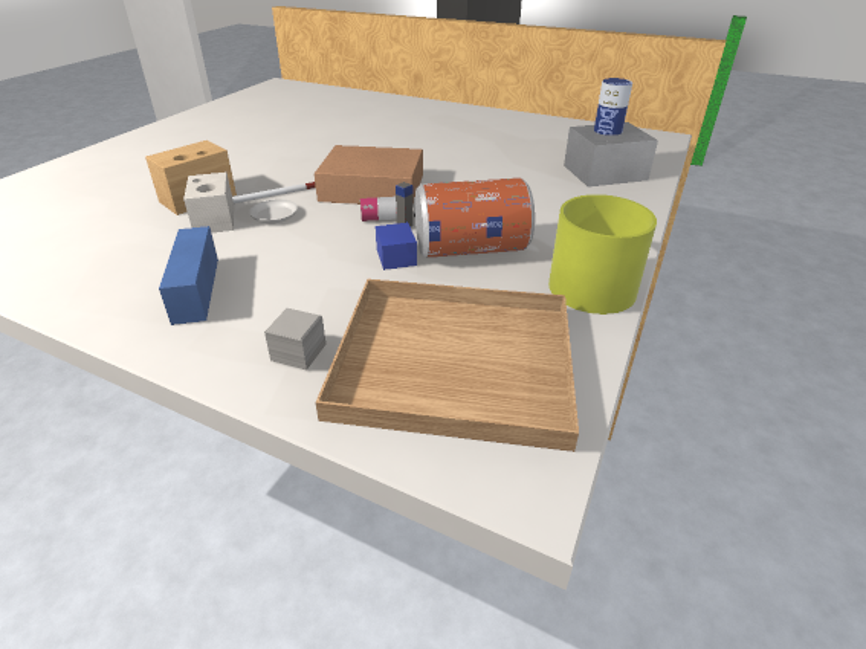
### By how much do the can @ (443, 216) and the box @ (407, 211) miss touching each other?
About 18 millimetres.

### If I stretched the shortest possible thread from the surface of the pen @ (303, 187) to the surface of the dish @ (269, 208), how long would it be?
About 25 millimetres.

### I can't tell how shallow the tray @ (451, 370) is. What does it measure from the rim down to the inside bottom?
About 17 millimetres.

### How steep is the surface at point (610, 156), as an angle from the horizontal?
About 90 degrees.

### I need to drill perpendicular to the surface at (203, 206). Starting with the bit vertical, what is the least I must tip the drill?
About 90 degrees.

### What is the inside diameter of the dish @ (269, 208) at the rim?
About 51 millimetres.

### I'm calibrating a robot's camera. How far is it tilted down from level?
About 39 degrees.

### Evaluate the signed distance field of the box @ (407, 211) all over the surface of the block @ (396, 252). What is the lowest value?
About 33 millimetres.

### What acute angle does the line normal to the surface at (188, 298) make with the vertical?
About 90 degrees.

